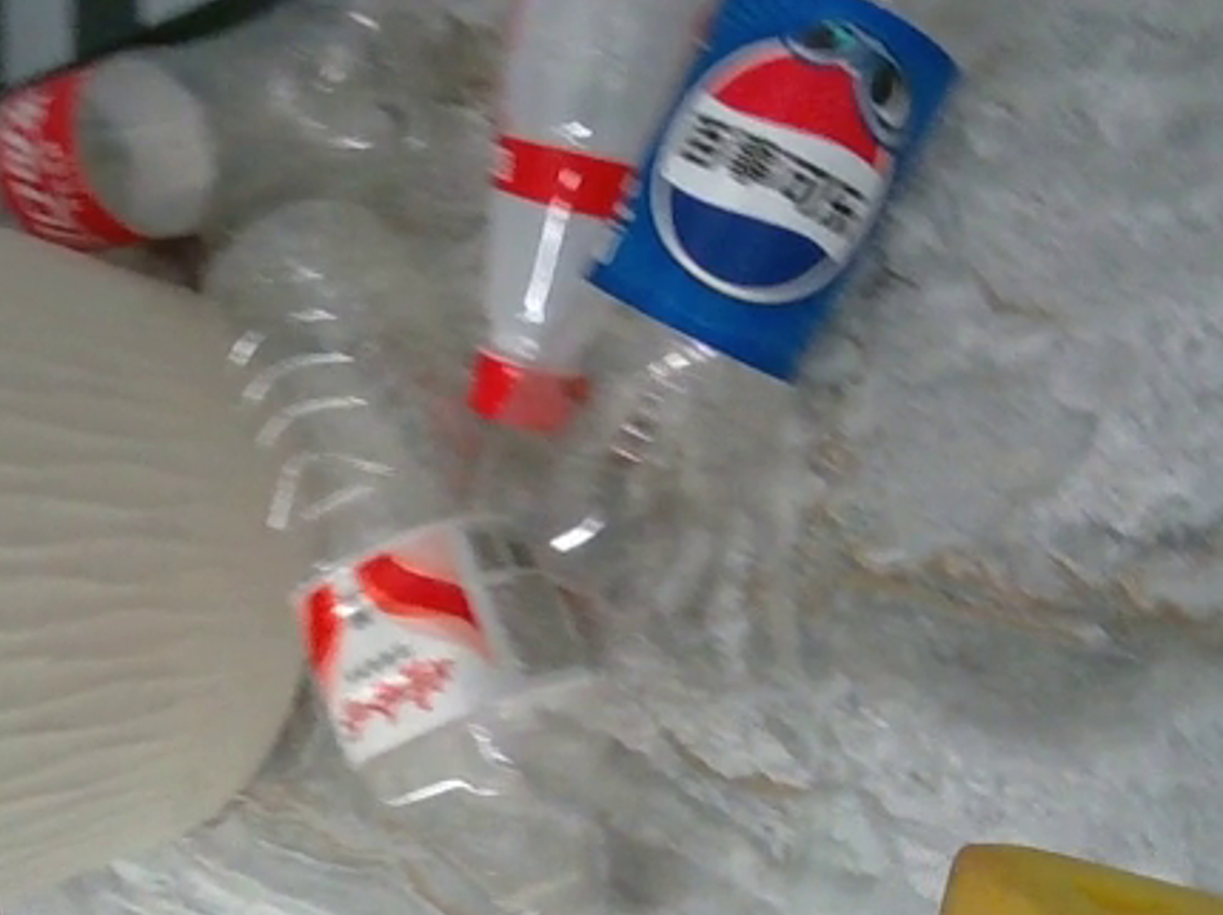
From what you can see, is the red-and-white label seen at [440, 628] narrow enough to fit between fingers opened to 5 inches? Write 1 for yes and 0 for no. 1
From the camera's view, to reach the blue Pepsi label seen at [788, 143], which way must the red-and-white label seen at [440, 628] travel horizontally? right
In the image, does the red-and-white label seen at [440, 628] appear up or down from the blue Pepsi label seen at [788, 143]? down
